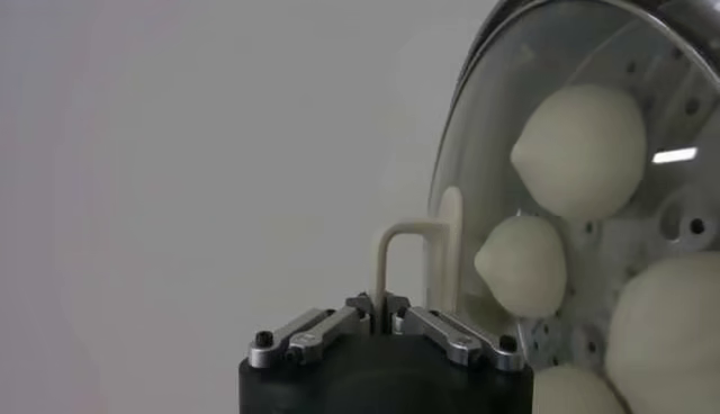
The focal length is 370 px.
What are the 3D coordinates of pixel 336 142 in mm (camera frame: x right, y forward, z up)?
(-33, 485, 87)

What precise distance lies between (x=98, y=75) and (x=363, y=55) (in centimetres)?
34.7

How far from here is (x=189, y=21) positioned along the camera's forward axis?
47.4 cm

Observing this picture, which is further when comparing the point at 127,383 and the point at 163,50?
the point at 127,383

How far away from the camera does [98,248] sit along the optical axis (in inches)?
19.72

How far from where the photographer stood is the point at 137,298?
19.96 inches

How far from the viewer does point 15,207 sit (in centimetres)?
50.1

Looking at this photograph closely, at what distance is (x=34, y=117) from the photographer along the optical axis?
0.485 metres

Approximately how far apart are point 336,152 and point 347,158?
15 millimetres

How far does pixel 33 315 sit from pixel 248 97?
0.425 m

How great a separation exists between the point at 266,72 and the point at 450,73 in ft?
0.790

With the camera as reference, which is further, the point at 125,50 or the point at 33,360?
the point at 33,360

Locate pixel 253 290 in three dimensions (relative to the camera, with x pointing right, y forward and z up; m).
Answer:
(-0.149, 0.507, -0.112)

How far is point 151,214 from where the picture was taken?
49.5 cm

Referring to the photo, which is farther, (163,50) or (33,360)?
(33,360)

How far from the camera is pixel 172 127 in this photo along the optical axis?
0.480 metres

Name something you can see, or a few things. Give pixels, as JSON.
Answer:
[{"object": "glass cover", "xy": [506, 135]}]

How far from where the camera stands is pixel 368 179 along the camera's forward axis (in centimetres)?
48.9
